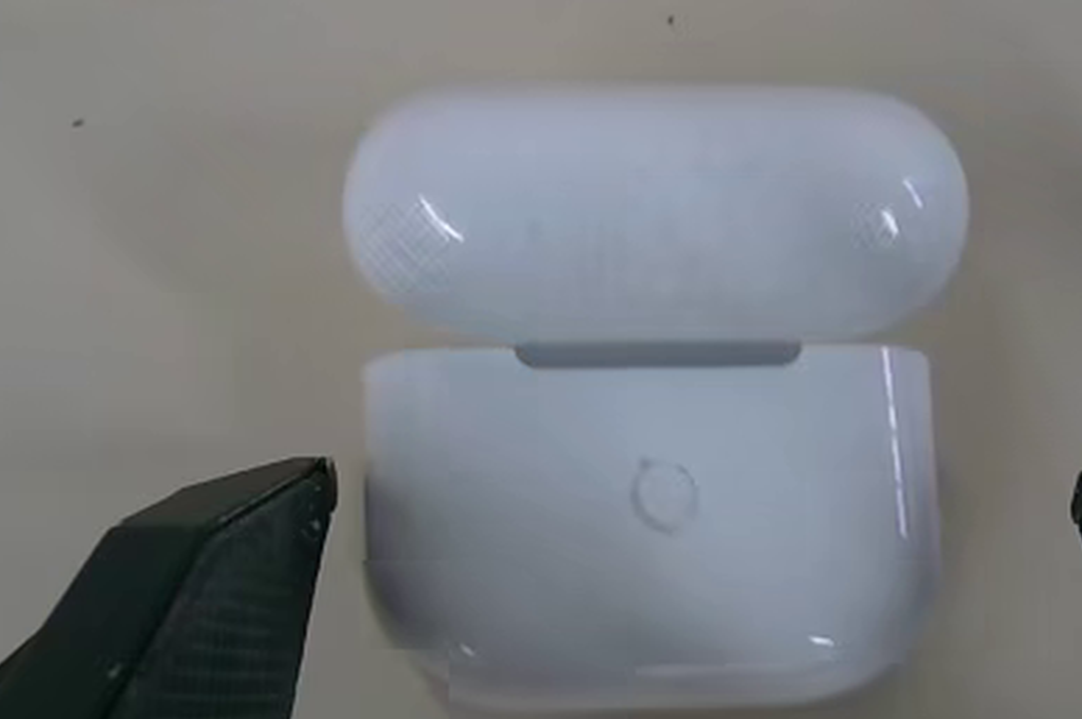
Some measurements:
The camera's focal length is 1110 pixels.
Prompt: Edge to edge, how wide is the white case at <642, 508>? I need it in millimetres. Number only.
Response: 48

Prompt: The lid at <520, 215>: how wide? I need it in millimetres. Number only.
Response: 19

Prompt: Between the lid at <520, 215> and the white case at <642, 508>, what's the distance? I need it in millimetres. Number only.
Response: 26

